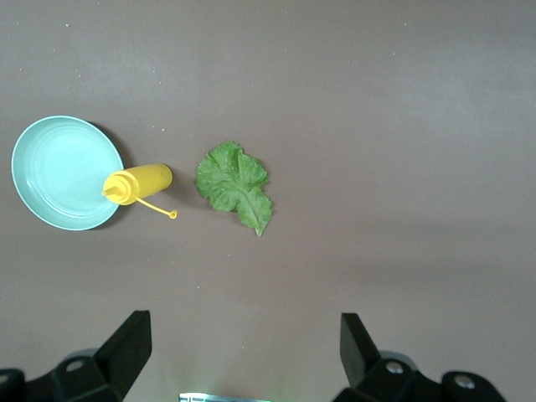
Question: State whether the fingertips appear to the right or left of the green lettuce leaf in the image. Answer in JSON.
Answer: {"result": "right"}

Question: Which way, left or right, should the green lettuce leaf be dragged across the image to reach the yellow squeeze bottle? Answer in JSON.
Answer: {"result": "left"}

